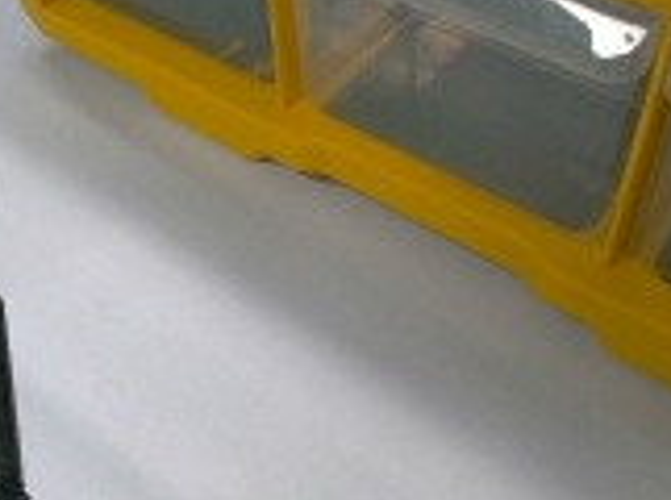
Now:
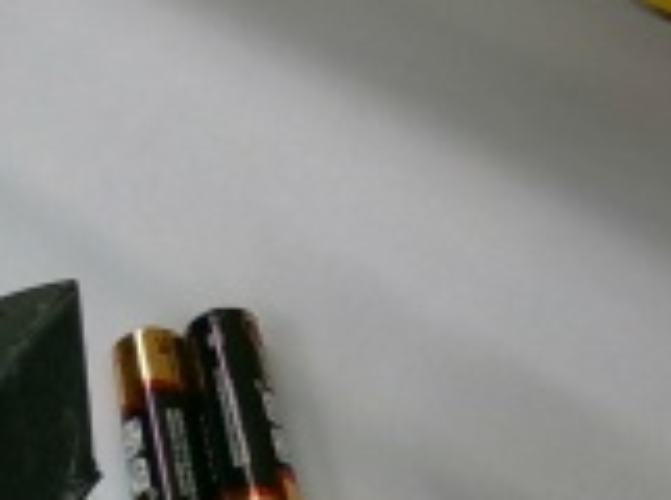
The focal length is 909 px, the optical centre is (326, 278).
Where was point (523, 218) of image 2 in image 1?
[446, 460]
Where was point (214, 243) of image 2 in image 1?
[214, 467]
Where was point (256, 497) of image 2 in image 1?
out of view
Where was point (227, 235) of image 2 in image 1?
[223, 461]
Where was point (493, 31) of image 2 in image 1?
[430, 307]
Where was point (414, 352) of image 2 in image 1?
out of view
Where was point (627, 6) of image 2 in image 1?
[528, 295]
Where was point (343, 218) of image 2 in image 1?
[313, 453]
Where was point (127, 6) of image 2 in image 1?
[148, 264]
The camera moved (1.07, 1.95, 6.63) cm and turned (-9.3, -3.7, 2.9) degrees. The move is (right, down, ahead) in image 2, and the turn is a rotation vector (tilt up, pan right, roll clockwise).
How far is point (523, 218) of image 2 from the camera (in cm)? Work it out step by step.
Match in image 1: (446, 460)
Lens distortion: small
Without the rotation = (446, 460) rotated by (9.3, 3.7, -2.9) degrees = (509, 304)
Parallax in y = 304 - 218 = 86 px
Pixels from centre = 304 - 278 = 26 px
Depth = (focal length * move down - pixels from centre * move ahead) / parallax = (909 * 1.95 - 26 * 6.63) / 86 = (1772.55 - 172.38) / 86 = 1600.17 / 86 = 18.6 cm
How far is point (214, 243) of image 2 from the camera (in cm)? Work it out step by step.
Match in image 1: (214, 467)
Lens distortion: small
Without the rotation = (214, 467) rotated by (9.3, 3.7, -2.9) degrees = (281, 320)
Parallax in y = 320 - 243 = 77 px
Pixels from centre = 320 - 278 = 42 px
Depth = (focal length * move down - pixels from centre * move ahead) / parallax = (909 * 1.95 - 42 * 6.63) / 77 = (1772.55 - 278.46) / 77 = 1494.09 / 77 = 19.4 cm
